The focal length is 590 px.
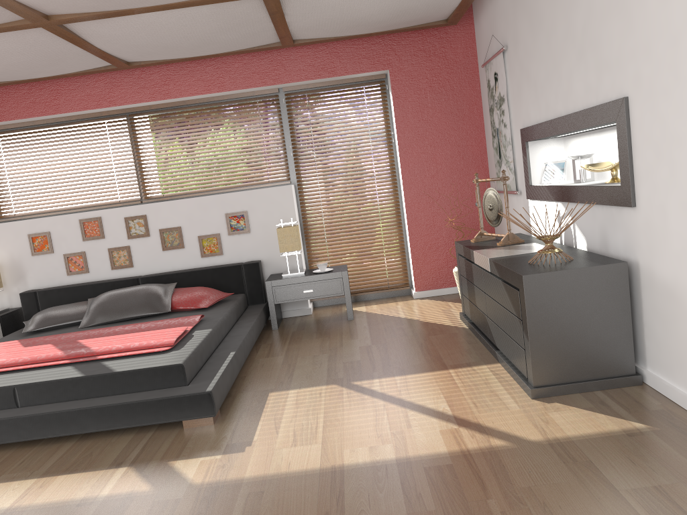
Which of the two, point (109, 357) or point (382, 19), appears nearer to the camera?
point (109, 357)

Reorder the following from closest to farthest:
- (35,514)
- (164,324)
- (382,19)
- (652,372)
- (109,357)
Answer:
(35,514)
(652,372)
(109,357)
(164,324)
(382,19)

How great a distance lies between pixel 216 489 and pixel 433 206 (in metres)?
3.64

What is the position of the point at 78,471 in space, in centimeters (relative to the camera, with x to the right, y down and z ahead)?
(-122, 99, 275)

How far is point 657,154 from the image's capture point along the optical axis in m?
2.55

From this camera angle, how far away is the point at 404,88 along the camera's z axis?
5.35 metres

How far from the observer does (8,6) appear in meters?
3.31

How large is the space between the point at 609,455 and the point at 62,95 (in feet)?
17.0

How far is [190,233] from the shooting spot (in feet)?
17.7

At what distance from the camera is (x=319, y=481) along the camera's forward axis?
2353 mm

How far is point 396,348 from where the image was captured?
404 centimetres

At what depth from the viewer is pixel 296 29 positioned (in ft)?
15.0

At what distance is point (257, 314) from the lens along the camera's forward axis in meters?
4.85

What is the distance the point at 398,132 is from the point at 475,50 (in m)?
0.99

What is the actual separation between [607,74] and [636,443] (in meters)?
1.73

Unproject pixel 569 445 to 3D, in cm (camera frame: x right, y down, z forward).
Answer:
(90, 75, 237)

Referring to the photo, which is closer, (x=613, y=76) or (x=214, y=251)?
(x=613, y=76)

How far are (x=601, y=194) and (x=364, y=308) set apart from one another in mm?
2712

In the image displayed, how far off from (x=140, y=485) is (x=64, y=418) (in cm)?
80

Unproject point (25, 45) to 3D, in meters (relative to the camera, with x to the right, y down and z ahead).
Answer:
(-2.16, -1.44, 4.03)

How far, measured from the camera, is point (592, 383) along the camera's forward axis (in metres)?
2.87

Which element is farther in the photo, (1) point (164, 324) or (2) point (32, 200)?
(2) point (32, 200)

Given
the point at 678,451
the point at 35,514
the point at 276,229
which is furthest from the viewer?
the point at 276,229
